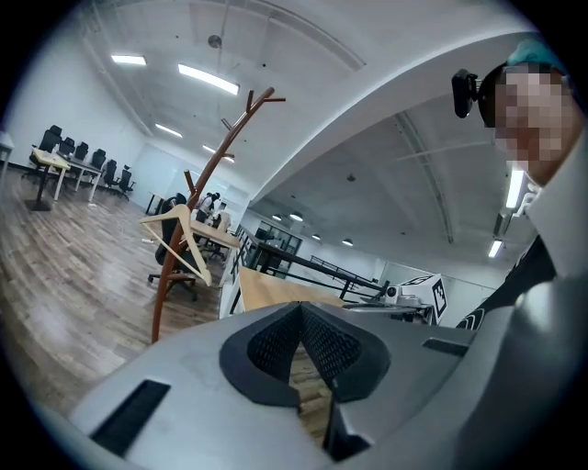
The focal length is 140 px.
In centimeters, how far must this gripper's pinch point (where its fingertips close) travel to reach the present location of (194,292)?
190.2

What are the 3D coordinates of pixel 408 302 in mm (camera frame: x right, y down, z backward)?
(179, 109, -173)

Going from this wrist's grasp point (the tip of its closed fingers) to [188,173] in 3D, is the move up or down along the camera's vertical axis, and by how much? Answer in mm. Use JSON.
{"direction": "up", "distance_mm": 238}

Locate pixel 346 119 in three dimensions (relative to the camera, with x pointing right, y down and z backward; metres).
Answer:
(0.388, -0.878, -0.848)

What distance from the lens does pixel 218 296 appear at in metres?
1.710

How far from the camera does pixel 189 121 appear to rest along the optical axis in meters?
3.401

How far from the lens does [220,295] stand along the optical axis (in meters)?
1.773

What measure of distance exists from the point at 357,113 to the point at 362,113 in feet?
0.112

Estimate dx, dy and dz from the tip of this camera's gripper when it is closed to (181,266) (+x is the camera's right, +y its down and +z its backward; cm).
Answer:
(-124.1, 29.7, -111.8)

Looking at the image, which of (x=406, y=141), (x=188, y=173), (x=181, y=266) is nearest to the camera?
(x=188, y=173)

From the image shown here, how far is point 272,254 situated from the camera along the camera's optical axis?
1.471 m

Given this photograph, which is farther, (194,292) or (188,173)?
(194,292)

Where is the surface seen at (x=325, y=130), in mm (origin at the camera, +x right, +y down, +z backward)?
(264, -923, -1053)

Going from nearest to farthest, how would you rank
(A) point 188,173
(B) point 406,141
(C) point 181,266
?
1. (A) point 188,173
2. (C) point 181,266
3. (B) point 406,141

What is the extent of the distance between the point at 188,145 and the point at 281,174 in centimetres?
537.1

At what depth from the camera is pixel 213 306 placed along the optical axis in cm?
147.0

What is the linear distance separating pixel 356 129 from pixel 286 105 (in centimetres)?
230.1

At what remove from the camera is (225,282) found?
2.068m

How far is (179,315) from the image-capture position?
3.385 feet

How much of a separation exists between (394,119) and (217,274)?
3932 mm

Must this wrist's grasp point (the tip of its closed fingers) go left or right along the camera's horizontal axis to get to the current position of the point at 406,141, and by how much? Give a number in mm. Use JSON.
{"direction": "right", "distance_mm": 1766}

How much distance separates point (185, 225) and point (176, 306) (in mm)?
1430

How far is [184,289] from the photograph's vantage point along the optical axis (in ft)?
4.693

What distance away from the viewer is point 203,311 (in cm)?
127.9

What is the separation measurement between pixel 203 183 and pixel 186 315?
1456mm
